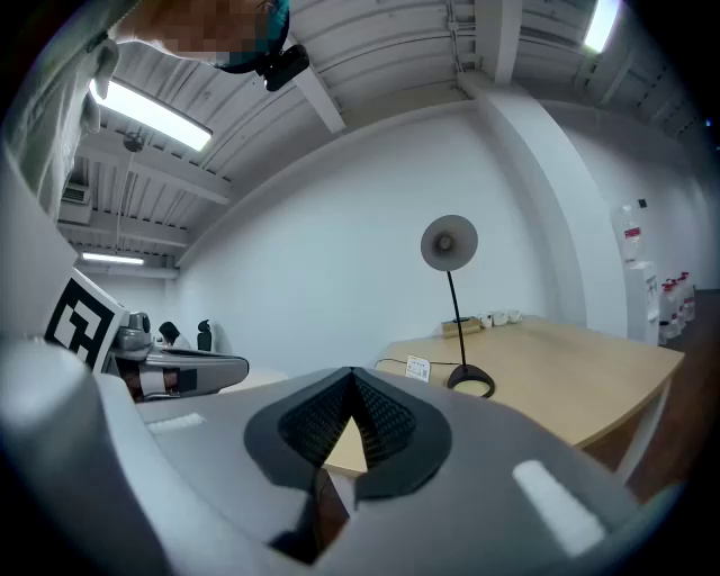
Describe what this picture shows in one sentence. A fisheye view from a gripper with dark ribbed fingers, facing a light wood table with a lamp on it in a white-walled room with an exposed beam ceiling.
Could you estimate how much farther point (468, 294) is from the camera than the point at (417, 366) (cm)? Leave out the unit. 50.7
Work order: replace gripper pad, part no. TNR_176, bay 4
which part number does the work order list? TNR_176
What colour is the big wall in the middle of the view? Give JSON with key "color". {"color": "white"}
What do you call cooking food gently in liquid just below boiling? Simmering
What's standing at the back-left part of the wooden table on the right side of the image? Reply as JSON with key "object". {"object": "desk lamp"}
